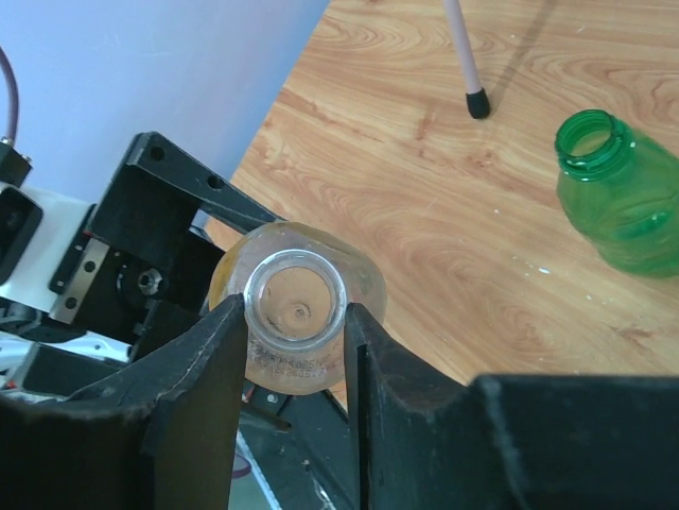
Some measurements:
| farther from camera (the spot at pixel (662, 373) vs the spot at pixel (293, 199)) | the spot at pixel (293, 199) |
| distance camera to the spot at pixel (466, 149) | 44.9 centimetres |
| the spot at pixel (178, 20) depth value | 62.5 centimetres |
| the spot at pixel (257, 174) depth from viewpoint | 69.5 centimetres |
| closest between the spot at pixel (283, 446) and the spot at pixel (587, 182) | the spot at pixel (587, 182) |
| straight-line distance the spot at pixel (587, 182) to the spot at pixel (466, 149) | 23.6 centimetres |
